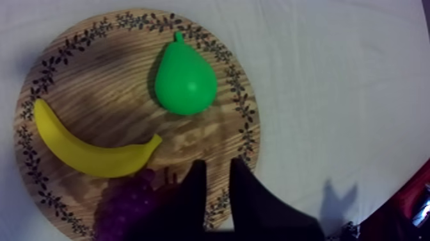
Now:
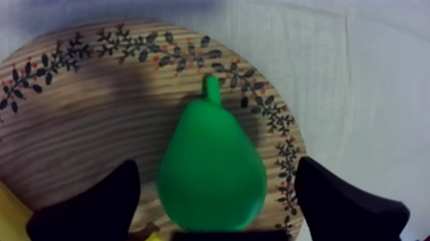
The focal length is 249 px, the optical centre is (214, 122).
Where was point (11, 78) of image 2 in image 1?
[64, 44]
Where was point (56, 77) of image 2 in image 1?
[93, 41]
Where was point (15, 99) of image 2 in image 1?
[66, 56]
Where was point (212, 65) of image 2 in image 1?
[177, 27]
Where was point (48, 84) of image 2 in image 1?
[88, 45]
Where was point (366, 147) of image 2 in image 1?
[298, 75]
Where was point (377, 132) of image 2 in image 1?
[304, 64]
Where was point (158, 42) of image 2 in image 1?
[148, 18]
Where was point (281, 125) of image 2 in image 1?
[224, 57]
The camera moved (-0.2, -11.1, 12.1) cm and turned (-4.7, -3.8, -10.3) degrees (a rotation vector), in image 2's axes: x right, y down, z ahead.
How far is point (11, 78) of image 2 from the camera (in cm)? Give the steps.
Match in image 1: (64, 44)
Lens distortion: too large to triangulate
Estimated depth ≈ 12.5 cm
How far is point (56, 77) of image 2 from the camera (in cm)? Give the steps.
Match in image 1: (93, 41)
Lens distortion: too large to triangulate
Estimated depth ≈ 13.9 cm
